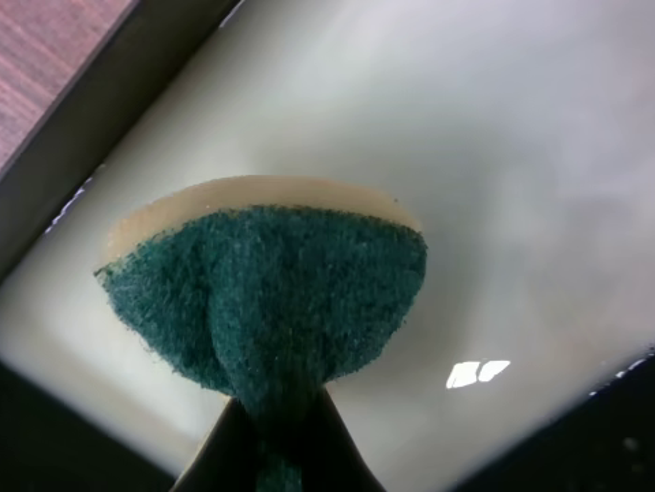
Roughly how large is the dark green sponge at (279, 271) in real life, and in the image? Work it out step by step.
Physical span: about 4.2 cm
Endpoints: (179, 372), (339, 212)
Span in pixels = sqrt((339 - 179)^2 + (372 - 212)^2) = 226 px
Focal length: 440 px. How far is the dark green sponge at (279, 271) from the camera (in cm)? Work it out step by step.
Distance = focal length * physical span / span in pixels = 440 * 4.2 / 226 = 8.2 cm
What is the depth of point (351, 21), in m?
0.114
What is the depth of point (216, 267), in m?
0.079
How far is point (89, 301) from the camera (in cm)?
14.0
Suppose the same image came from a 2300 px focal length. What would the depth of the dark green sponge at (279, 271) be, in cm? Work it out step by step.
Distance = focal length * physical span / span in pixels = 2300 * 4.2 / 226 = 42.7 cm
